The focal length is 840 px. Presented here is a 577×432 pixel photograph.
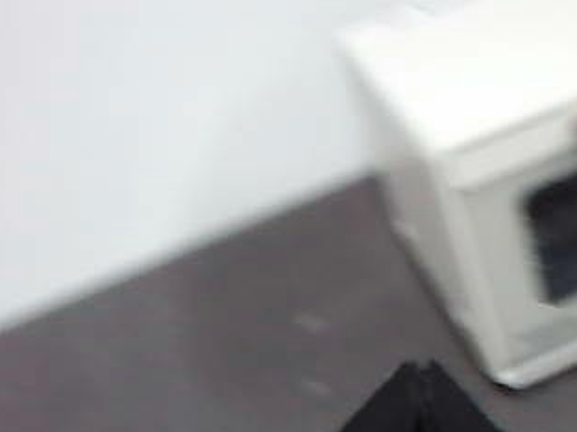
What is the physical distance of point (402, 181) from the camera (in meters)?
0.566

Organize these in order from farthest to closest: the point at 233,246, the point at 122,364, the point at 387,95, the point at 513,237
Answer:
1. the point at 233,246
2. the point at 122,364
3. the point at 387,95
4. the point at 513,237

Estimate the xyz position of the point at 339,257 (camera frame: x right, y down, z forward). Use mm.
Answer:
(44, 36, 735)

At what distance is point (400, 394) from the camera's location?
0.115m

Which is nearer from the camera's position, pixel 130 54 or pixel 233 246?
pixel 130 54

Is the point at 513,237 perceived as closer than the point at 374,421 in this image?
No

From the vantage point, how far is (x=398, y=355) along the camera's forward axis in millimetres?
605

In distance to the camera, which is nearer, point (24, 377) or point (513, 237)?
point (513, 237)

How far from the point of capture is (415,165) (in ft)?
1.593

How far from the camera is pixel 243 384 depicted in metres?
0.637

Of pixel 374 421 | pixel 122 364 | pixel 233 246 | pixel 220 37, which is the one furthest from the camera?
pixel 233 246

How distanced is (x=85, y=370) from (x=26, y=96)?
9.19 inches

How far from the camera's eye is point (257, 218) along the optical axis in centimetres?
83.7

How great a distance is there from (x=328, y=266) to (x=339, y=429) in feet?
0.619

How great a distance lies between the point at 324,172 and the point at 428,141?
1.347ft

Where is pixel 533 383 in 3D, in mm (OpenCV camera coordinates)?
(161, 111, 538)

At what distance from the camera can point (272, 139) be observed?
813mm

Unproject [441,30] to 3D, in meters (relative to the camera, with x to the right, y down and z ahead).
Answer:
(0.099, -0.121, 0.539)

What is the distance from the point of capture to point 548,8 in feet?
1.689

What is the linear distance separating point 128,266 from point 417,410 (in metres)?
0.750

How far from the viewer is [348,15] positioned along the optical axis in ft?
2.542

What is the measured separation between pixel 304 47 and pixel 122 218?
0.763 ft

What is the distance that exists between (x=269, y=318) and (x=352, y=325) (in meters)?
0.078
